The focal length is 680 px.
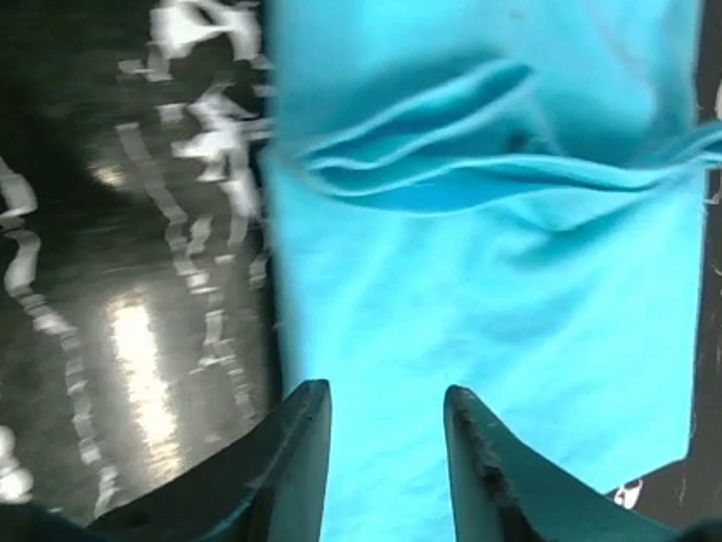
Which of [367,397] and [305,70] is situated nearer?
[305,70]

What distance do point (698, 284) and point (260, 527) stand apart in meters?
0.32

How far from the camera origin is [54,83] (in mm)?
183

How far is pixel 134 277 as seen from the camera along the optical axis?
205 millimetres

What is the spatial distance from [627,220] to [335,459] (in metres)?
0.15

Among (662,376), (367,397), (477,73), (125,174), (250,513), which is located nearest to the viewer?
(250,513)

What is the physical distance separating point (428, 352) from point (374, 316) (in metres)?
0.03

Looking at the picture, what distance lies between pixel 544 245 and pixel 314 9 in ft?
0.42

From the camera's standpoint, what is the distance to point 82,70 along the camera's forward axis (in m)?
0.19

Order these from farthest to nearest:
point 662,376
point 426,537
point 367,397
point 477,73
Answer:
point 662,376 > point 426,537 > point 367,397 > point 477,73

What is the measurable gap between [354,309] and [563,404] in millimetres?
131

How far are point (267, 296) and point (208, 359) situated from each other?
0.092ft

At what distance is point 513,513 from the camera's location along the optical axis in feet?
0.26

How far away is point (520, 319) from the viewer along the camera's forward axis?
27.6 cm

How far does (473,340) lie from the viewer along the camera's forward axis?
264 millimetres

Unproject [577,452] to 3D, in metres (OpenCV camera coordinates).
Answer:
(0.106, 0.089, 0.320)

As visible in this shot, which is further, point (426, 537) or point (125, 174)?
point (426, 537)

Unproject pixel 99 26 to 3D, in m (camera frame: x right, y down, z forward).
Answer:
(-0.069, -0.064, 0.186)

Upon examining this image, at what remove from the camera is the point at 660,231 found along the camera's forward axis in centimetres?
30.1

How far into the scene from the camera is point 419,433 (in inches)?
10.30

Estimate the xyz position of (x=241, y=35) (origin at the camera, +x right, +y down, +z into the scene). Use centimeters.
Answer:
(-3.5, -6.9, 20.4)

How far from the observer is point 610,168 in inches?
9.49

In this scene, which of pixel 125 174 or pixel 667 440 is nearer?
pixel 125 174
